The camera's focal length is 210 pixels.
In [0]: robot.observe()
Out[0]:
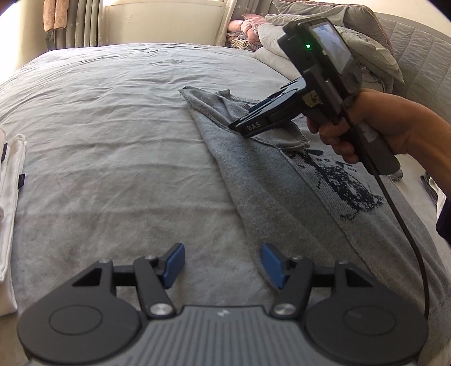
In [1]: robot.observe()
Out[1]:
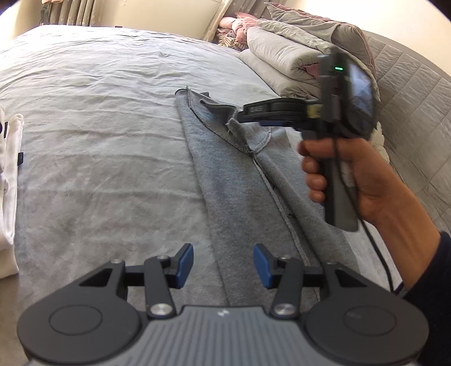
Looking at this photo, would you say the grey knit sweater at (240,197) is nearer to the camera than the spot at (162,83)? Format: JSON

{"answer": true}

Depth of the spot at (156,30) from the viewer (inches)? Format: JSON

{"answer_in": 65.6}

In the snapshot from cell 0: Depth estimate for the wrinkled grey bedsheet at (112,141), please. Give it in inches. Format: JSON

{"answer_in": 9.5}

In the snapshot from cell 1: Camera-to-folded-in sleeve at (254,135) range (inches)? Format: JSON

{"answer_in": 14.7}

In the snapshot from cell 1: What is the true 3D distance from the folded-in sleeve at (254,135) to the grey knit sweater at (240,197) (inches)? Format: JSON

{"answer_in": 6.5}

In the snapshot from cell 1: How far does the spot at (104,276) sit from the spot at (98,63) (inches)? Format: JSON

{"answer_in": 24.4}

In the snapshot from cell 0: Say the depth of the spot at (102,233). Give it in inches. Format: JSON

{"answer_in": 6.1}

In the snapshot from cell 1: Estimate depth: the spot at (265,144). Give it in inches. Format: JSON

{"answer_in": 14.5}

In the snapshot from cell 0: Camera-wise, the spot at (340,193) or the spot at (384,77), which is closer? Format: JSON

{"answer": "spot at (340,193)"}

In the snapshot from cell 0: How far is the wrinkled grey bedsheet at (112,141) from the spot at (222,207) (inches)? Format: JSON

{"answer_in": 6.8}

